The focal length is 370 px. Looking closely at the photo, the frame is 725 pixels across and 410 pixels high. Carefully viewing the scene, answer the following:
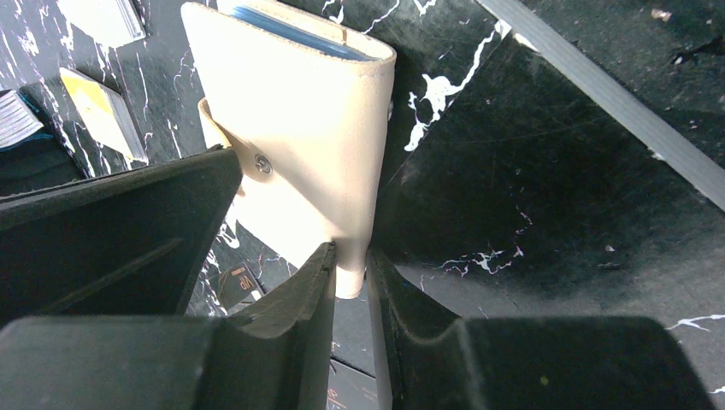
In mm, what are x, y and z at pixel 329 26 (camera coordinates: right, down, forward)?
(-8, -53, 106)

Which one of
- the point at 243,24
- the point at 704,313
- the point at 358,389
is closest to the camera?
the point at 704,313

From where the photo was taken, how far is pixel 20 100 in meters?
0.52

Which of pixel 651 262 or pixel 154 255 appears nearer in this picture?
pixel 651 262

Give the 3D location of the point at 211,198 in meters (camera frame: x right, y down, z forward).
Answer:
(-0.049, -0.003, 0.126)

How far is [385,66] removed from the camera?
92mm

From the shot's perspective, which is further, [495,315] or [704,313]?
[495,315]

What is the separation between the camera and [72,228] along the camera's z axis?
0.09m

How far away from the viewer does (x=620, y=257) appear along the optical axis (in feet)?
0.29

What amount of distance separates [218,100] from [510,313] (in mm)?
126

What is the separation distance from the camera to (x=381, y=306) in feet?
0.29

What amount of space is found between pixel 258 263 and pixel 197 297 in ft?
0.65

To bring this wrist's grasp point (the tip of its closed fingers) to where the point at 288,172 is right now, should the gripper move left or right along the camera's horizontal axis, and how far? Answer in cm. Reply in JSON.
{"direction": "left", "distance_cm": 2.2}

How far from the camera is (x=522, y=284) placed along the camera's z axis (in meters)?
0.11

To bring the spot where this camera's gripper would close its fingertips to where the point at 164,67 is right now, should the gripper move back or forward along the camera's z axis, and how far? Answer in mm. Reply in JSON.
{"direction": "forward", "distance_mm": 44}

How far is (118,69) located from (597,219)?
0.900 feet

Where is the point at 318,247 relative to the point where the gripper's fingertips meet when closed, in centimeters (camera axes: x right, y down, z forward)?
(-1.3, -0.2, 0.2)

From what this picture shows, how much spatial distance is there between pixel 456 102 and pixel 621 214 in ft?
0.15

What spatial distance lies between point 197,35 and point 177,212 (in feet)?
0.19

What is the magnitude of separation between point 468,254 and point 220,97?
0.10 meters

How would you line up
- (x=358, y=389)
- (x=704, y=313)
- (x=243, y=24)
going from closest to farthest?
(x=704, y=313)
(x=243, y=24)
(x=358, y=389)

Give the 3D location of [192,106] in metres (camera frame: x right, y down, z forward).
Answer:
(-0.086, -0.054, 0.193)

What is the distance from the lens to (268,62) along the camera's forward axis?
4.19 inches

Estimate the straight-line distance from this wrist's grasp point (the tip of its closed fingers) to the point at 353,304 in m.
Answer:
0.04

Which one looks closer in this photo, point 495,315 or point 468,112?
point 468,112

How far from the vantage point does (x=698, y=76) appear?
75 millimetres

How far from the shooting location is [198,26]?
0.12 m
